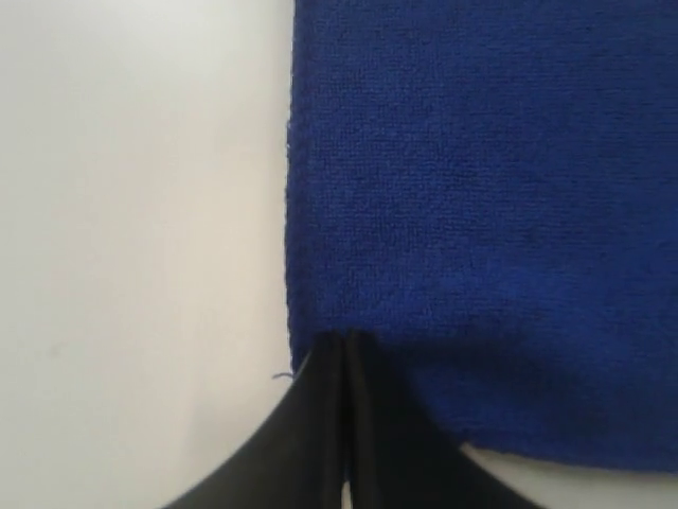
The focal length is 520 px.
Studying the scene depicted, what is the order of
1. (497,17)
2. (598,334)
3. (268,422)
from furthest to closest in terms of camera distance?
(497,17)
(598,334)
(268,422)

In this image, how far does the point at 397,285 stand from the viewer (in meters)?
0.118

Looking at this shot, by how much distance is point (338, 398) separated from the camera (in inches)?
3.42

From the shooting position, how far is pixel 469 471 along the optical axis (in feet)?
0.219

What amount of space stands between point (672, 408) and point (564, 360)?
0.024m

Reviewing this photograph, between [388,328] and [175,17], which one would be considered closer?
[388,328]

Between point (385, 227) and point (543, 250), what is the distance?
36mm

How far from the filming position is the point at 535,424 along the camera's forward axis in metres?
0.113

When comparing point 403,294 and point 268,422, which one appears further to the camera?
point 403,294

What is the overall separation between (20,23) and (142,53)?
3.9 cm

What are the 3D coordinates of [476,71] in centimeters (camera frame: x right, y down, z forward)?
(3.4, -3.9, 13.0)

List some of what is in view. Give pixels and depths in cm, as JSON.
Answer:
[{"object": "cloth", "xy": [477, 212], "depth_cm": 12.2}]

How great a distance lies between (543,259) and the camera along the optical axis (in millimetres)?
118

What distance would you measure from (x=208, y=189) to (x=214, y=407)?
55mm

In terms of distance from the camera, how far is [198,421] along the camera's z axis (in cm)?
12.7

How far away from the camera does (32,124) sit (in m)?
0.146

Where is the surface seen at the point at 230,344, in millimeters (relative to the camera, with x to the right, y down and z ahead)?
(-27, 28, 130)

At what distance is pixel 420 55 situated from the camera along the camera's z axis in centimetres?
13.2
